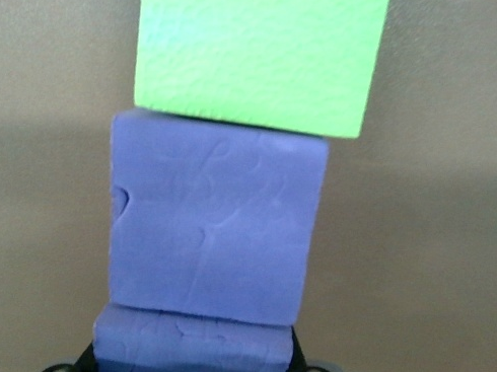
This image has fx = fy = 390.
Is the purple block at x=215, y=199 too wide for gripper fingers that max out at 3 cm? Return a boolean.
true
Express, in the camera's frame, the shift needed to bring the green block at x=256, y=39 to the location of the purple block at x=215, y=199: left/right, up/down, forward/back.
1.0 cm left; 4.0 cm down; 0.7 cm forward
